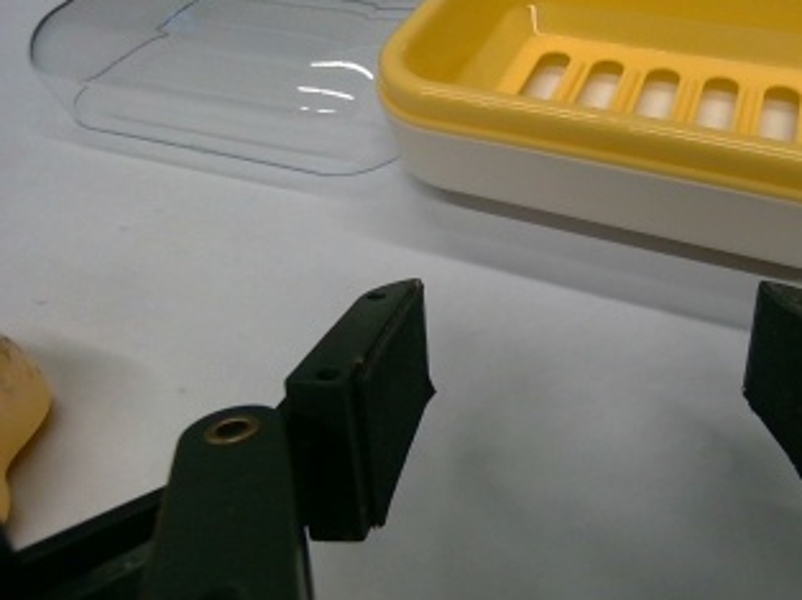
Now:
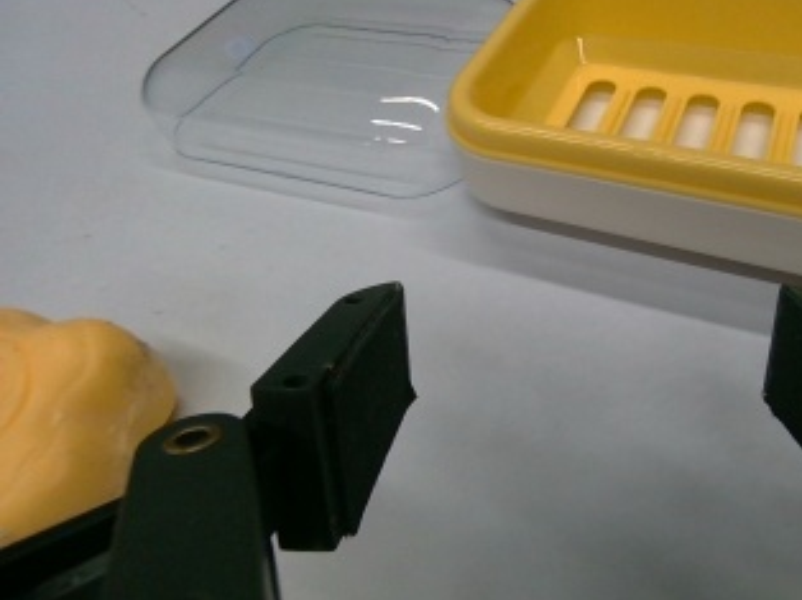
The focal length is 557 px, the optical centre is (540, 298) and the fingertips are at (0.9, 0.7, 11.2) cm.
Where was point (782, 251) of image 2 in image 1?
[747, 234]
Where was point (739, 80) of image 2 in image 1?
[701, 54]
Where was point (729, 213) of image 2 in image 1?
[691, 191]
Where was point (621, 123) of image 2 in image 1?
[576, 98]
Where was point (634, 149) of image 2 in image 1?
[593, 119]
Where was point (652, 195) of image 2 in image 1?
[608, 171]
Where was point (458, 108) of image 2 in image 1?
[393, 71]
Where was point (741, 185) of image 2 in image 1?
[707, 159]
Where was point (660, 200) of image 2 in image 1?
[617, 176]
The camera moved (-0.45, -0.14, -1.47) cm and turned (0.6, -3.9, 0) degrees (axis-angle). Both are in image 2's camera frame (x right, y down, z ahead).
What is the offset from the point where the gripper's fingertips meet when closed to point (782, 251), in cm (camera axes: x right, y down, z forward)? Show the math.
In image 1: (747, 234)
Lens distortion: small
With the camera's turn undone = (747, 234) rotated by (-0.6, 3.9, 0) degrees = (791, 238)
Disparity in y = 238 − 251 = -13 px
Pixels from centre = 238 − 298 = -60 px
Depth = (focal length × move down − pixels from centre × move ahead) ÷ disparity = (557 × (-0.14) − (-60) × (-1.47)) ÷ (-13) = (-77.98 − 88.2) ÷ (-13) = -166.18 ÷ (-13) = 12.8 cm
Right of the camera = (x − centre x) × depth ÷ focal length = (782 − 540) × 12.8 ÷ 557 = 5.6 cm
Down from the camera = (y − centre y) × depth ÷ focal length = (251 − 298) × 12.8 ÷ 557 = -1.1 cm
Offset = (right, down, depth) − fingertips = (5.6, -1.1, 12.8) − (0.9, 0.7, 11.2) = (4.7, -1.8, 1.6) cm
Is that point where the fingertips would close? no
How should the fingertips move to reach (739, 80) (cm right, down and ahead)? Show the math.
In image 1: (701, 54)
Lens distortion: small
With the camera's turn undone = (701, 54) rotated by (-0.6, 3.9, 0) degrees = (742, 56)
Disparity in y = 56 − 80 = -24 px
Pixels from centre = 56 − 298 = -242 px
Depth = (focal length × move down − pixels from centre × move ahead) ÷ disparity = (557 × (-0.14) − (-242) × (-1.47)) ÷ (-24) = (-77.98 − 355.74) ÷ (-24) = -433.72 ÷ (-24) = 18.1 cm
Right of the camera = (x − centre x) × depth ÷ focal length = (739 − 540) × 18.1 ÷ 557 = 6.5 cm
Down from the camera = (y − centre y) × depth ÷ focal length = (80 − 298) × 18.1 ÷ 557 = -7.1 cm
Offset = (right, down, depth) − fingertips = (6.5, -7.1, 18.1) − (0.9, 0.7, 11.2) = (5.6, -7.8, 6.9) cm
Is that point where the fingertips would close? no
